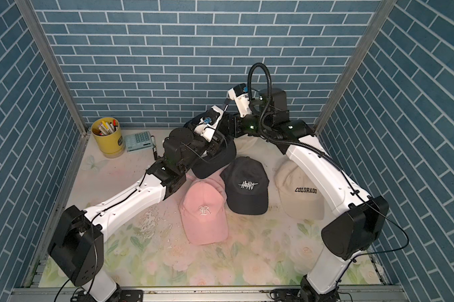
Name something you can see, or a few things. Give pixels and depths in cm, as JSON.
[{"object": "beige baseball cap with text", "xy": [296, 194], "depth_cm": 95.4}, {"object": "yellow pen holder cup", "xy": [108, 136], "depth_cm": 101.0}, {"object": "teal desk calculator", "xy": [134, 142], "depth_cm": 114.9}]
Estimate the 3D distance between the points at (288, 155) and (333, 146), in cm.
72.8
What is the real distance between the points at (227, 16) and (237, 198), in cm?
67.2
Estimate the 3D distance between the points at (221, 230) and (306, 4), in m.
0.84
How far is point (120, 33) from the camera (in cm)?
90.3
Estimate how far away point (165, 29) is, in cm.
89.5
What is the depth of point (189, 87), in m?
1.08
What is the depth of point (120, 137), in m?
1.06
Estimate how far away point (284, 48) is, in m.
0.95
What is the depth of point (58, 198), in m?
1.04
